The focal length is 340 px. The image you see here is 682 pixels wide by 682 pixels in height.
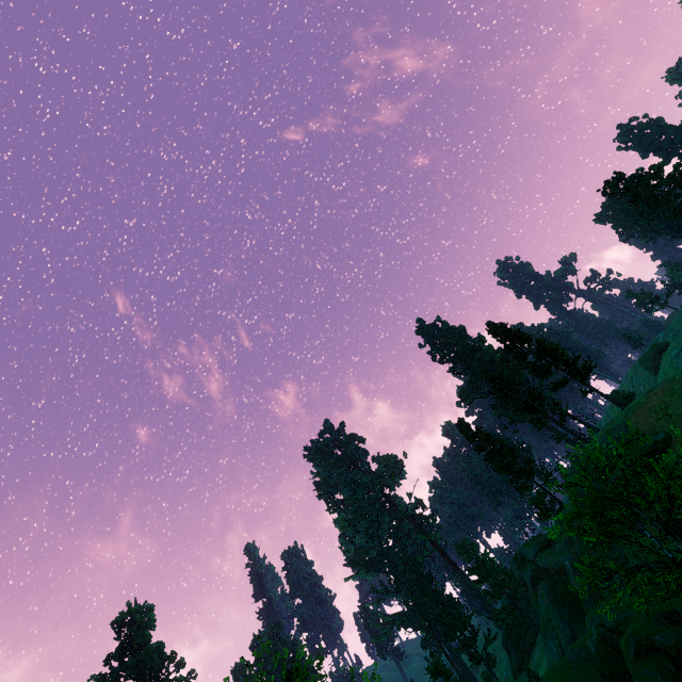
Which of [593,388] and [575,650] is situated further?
[593,388]

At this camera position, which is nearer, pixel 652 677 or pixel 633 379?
pixel 652 677

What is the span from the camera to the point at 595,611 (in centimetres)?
2545

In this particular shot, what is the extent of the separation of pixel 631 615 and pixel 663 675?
4081mm

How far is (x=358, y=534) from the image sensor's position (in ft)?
248

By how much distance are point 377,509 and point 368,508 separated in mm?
5235

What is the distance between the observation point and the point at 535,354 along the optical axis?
130 ft

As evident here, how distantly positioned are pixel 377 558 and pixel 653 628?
216 feet

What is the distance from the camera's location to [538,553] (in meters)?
39.6

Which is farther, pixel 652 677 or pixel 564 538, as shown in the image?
pixel 564 538

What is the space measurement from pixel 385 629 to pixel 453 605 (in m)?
19.9

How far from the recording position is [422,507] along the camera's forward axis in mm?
70625

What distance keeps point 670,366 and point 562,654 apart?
168ft

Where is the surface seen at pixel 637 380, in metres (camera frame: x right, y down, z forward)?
(64.02, 8.62, 73.56)

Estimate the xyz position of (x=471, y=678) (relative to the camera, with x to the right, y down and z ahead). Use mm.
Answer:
(24763, 63980, 64688)

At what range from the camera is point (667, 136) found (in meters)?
75.8

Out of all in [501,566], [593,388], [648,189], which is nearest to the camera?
[593,388]

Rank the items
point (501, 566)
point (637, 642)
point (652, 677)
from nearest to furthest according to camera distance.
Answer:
point (652, 677), point (637, 642), point (501, 566)

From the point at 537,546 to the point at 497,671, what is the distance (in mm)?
48382

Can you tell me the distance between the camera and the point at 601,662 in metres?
23.7

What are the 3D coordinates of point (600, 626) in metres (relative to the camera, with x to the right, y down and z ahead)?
(18.56, 20.39, 24.39)

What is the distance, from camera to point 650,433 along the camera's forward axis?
2734 cm

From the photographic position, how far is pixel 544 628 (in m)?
34.6
